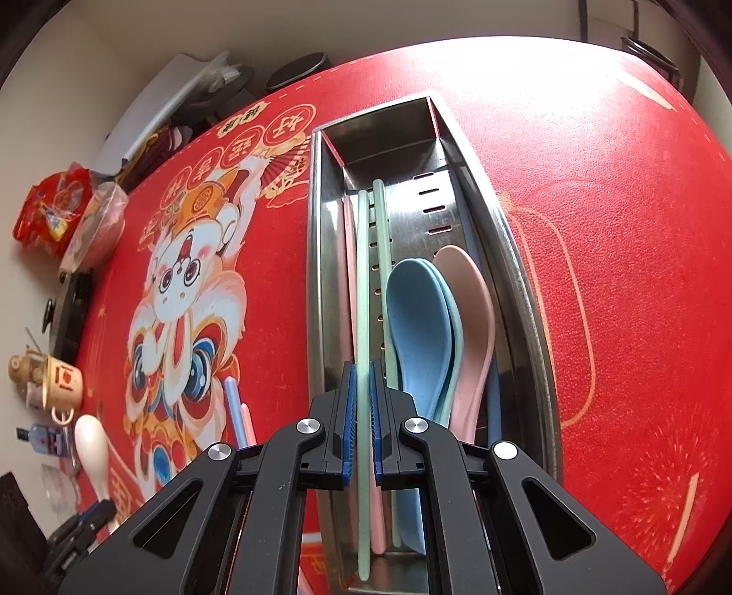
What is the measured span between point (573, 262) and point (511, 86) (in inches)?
7.88

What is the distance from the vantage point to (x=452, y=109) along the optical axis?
0.640ft

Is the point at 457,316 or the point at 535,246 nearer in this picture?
the point at 457,316

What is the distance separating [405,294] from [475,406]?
0.058m

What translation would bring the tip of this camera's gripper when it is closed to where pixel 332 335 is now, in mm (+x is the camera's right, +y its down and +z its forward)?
(-14, -22, 2)

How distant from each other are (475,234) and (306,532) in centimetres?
20.3

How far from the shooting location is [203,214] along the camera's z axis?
27.0 centimetres

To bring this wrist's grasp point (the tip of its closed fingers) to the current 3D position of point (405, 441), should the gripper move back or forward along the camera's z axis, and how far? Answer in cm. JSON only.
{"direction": "back", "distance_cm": 5.5}

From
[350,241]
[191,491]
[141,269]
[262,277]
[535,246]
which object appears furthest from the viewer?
[141,269]

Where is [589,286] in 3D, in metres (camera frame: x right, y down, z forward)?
(0.126, -0.010, 0.118)

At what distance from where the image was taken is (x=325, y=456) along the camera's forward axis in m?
0.070

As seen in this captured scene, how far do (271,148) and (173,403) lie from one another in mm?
273

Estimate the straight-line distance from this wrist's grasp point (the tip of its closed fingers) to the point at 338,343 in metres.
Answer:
0.022

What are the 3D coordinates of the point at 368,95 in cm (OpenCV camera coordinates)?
(0.8, -22.2, 24.2)

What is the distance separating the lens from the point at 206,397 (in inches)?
7.22

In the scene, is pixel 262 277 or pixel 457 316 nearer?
pixel 457 316

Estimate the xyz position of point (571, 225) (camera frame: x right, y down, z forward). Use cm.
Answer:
(12.7, -4.8, 13.1)

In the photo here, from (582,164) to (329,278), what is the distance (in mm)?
196

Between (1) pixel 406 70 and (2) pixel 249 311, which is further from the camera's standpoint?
(1) pixel 406 70

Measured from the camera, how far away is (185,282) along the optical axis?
23.9 centimetres

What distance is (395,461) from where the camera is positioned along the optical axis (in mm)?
68

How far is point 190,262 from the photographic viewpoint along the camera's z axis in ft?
0.812

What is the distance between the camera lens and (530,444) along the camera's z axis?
9.2 cm

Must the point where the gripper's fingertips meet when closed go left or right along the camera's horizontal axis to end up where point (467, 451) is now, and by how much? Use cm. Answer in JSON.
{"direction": "right", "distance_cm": 3.0}

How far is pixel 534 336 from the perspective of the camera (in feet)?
0.290

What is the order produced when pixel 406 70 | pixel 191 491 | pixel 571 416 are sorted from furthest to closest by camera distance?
pixel 406 70 → pixel 571 416 → pixel 191 491

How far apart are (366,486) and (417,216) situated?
0.154m
